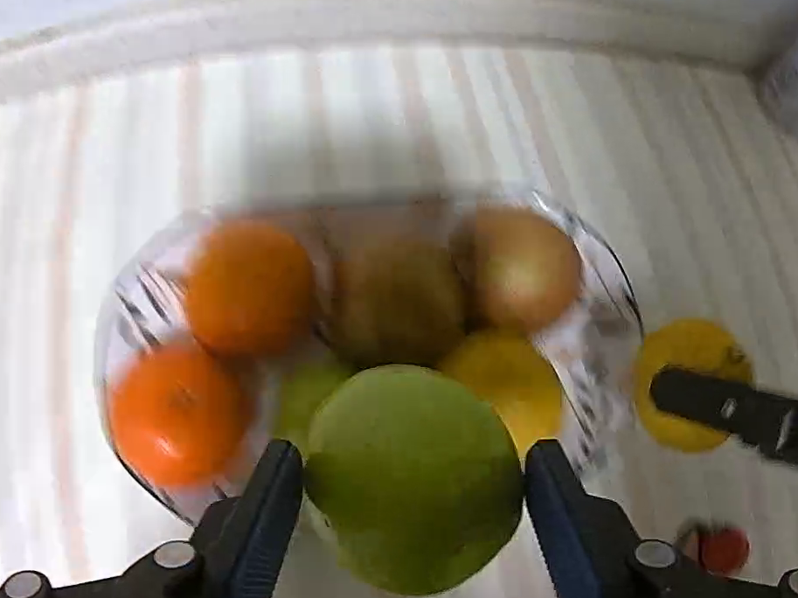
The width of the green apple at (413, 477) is 1.7 in.
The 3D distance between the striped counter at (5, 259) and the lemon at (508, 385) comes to 11.8 in.
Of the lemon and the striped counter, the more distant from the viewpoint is the striped counter.
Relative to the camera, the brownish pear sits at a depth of 9.0 in.
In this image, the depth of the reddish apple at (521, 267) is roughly 9.5 in.
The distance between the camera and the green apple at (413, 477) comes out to 4.0 in.
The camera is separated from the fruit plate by 11.3 in.
